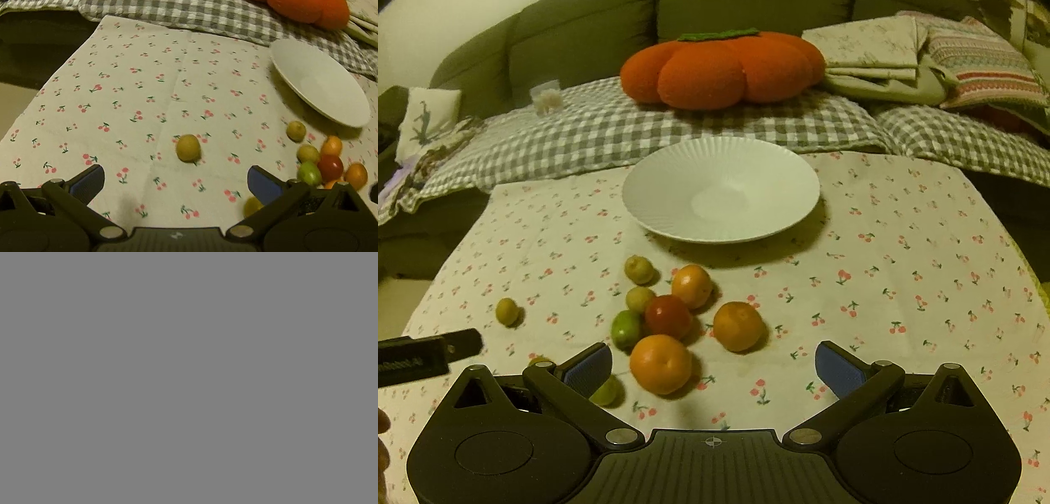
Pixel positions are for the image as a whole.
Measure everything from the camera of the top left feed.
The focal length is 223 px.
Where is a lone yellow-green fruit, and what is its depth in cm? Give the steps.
Pixel: (188, 148)
Opposite edges: (188, 134), (188, 163)
Apparent span = 163 - 134 = 29 px
True span ~ 3.0 cm
Distance = focal length * true span / apparent span = 223 * 3.0 / 29 = 23.1 cm
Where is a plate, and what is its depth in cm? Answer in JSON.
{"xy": [325, 85], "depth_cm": 33.7}
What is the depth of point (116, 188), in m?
0.196
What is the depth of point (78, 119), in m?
0.246
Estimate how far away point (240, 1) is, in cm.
41.0
